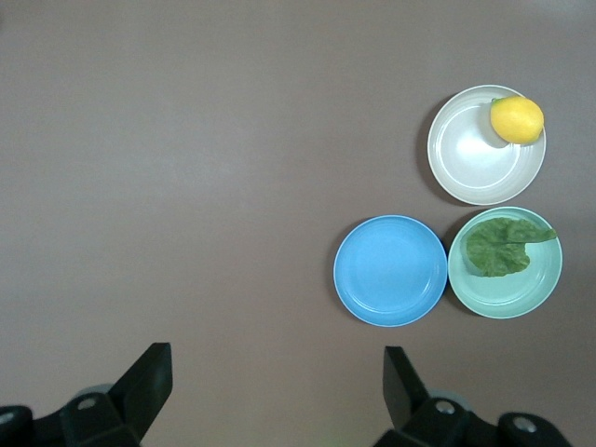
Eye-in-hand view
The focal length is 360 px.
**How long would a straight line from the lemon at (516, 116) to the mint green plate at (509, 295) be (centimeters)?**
31 centimeters

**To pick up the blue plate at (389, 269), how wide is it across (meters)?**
0.19 meters

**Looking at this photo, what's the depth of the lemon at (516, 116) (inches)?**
22 inches

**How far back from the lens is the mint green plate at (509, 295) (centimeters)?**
64 centimeters

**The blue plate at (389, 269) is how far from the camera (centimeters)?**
64 centimeters

